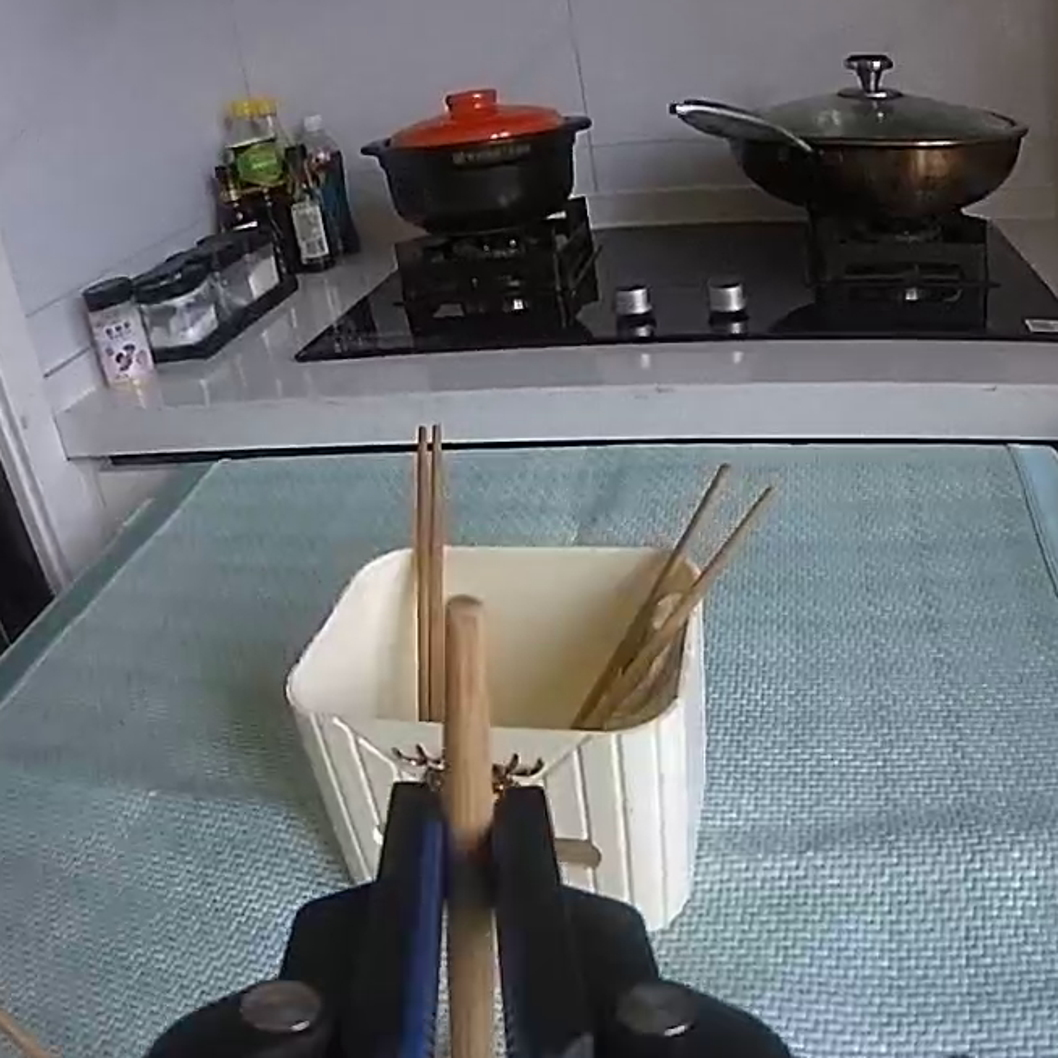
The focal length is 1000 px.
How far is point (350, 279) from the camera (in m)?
1.227
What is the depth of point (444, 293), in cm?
104.6
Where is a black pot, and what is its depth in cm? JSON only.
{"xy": [499, 183], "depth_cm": 98.7}
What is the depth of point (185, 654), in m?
0.667
